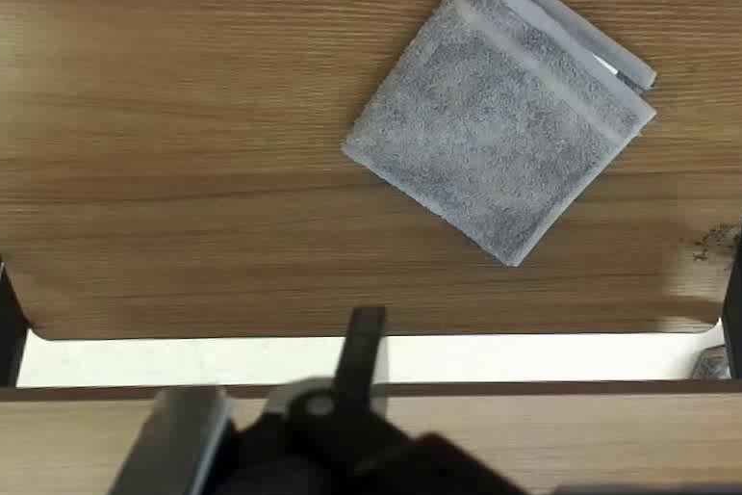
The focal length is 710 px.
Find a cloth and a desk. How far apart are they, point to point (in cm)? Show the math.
Cloth: at (499, 113), depth ≈ 53.1 cm
Desk: at (165, 118), depth ≈ 53.7 cm
Difference across the image ≈ 25.4 cm
Depth difference = 53.7 - 53.1 = 0.6 cm
Distance = √(difference across the image² + depth difference²) = √(25.4² + 0.6²) = 25.4 cm
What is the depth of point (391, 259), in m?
0.612
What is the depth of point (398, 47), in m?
0.511
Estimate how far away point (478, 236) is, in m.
0.580
